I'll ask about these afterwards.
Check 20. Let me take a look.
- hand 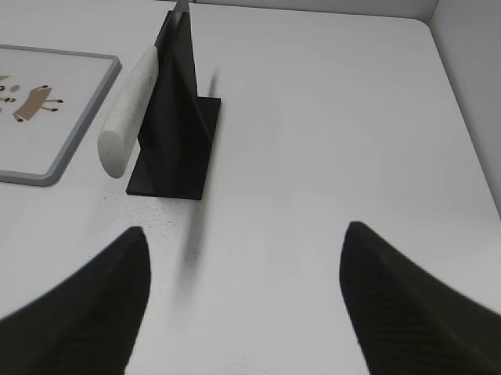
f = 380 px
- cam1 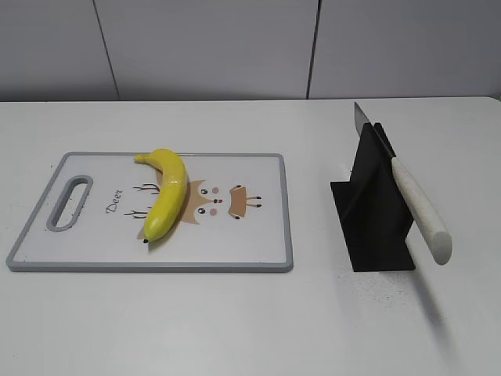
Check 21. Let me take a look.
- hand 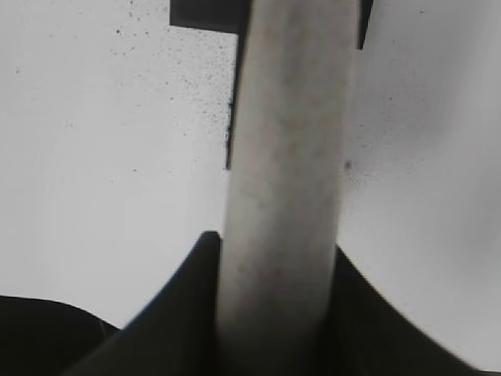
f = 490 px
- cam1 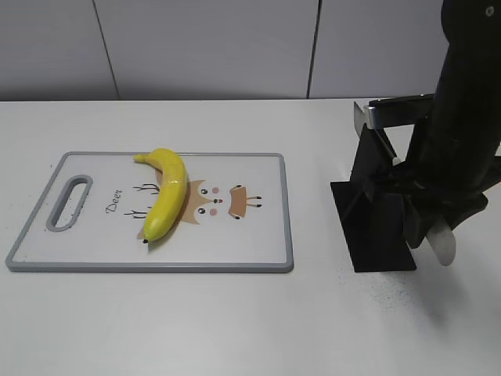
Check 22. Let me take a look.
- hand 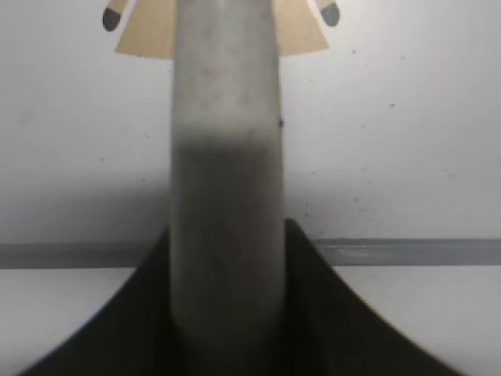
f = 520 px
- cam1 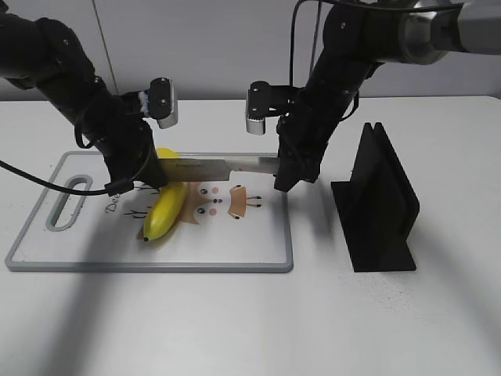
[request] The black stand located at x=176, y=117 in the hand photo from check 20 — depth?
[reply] 384 millimetres
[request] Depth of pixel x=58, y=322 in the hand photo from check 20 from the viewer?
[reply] 70 millimetres
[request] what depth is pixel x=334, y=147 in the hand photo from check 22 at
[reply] 152 millimetres
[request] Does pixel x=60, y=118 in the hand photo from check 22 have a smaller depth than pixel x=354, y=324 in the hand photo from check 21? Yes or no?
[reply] no
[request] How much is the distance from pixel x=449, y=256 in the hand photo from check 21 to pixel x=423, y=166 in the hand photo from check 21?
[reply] 59 millimetres
